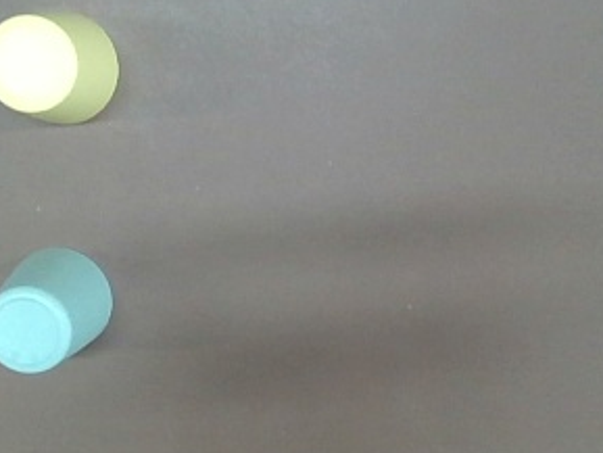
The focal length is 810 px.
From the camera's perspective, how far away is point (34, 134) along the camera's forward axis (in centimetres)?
55.9

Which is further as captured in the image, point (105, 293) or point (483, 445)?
point (483, 445)

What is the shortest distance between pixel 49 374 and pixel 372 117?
0.300m

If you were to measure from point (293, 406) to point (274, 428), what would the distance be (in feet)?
0.075

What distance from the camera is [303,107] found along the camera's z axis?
0.562 m

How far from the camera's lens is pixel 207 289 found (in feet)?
1.904

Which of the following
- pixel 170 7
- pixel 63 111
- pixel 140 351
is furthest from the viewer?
pixel 140 351

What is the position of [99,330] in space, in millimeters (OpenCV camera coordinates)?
(-143, 74, 562)

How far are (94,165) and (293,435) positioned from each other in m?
0.245

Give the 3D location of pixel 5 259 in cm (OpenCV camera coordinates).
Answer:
(-21.4, 2.4, 57.2)

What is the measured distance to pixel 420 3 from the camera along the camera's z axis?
1.818 feet

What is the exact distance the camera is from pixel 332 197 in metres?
0.573

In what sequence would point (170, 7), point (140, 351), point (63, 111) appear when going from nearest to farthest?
point (63, 111), point (170, 7), point (140, 351)

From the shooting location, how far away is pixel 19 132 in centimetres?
55.8

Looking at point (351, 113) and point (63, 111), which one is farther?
point (351, 113)

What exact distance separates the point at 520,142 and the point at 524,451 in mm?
231

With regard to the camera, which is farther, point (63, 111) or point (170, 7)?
point (170, 7)

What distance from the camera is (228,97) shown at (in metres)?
0.560

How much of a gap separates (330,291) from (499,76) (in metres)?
0.190

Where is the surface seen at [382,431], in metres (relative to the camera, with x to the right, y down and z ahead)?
(0.060, 0.153, 0.602)

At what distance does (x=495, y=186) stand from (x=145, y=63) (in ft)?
0.849

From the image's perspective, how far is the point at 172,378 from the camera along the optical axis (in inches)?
23.23

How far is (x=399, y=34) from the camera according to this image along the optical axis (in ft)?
1.828
